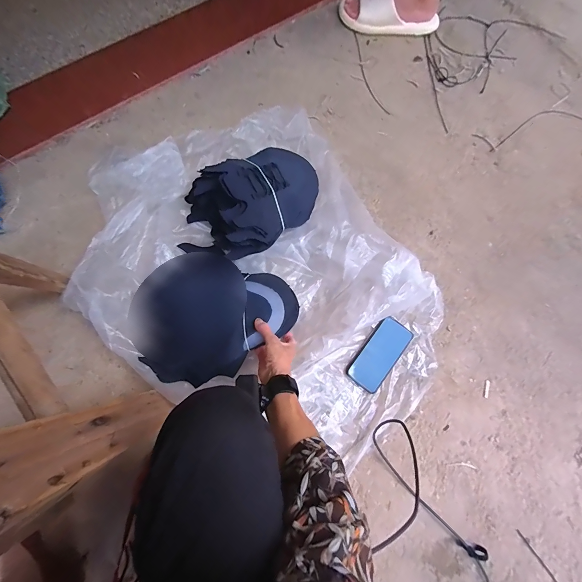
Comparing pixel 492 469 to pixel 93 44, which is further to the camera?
pixel 93 44

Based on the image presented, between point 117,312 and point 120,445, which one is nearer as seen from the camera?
point 120,445

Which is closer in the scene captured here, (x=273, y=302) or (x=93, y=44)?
(x=273, y=302)

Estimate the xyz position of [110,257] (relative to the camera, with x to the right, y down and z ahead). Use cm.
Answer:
(-37.0, -7.0, 63.7)

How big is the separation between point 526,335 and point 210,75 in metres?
0.994

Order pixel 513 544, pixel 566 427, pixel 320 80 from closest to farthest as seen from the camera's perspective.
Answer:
pixel 513 544, pixel 566 427, pixel 320 80

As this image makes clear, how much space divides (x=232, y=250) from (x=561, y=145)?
2.996 ft

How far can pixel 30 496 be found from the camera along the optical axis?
24.9 cm

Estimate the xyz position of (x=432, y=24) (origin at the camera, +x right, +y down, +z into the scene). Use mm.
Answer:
(405, -764, 889)

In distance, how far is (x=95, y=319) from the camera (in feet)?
1.968

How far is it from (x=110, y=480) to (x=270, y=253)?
1.789ft

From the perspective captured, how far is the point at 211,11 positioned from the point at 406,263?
941mm

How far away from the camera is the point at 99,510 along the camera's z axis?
583mm

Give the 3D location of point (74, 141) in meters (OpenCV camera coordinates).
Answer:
(-0.517, -0.358, 0.740)

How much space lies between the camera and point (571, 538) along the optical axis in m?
0.584

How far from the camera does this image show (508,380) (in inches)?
26.15

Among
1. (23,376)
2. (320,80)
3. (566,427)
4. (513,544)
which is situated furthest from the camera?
(320,80)

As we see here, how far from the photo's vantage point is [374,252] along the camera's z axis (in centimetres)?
63.6

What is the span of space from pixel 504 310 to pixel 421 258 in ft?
0.709

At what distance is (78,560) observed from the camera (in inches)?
22.03

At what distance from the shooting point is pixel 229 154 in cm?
73.6

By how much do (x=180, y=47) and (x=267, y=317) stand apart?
858 millimetres

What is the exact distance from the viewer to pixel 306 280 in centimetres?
69.4
